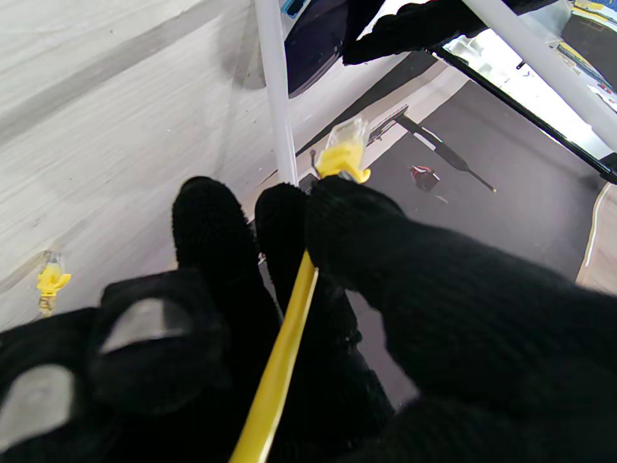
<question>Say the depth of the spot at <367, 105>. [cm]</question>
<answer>about 76.2 cm</answer>
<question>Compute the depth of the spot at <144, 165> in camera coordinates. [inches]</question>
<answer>about 9.3 in</answer>
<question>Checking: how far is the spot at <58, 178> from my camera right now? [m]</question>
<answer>about 0.174 m</answer>
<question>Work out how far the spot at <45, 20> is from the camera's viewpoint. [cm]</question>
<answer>about 11.4 cm</answer>
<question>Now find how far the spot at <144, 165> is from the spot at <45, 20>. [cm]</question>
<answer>about 12.6 cm</answer>
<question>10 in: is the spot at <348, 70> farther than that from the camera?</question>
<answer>yes</answer>
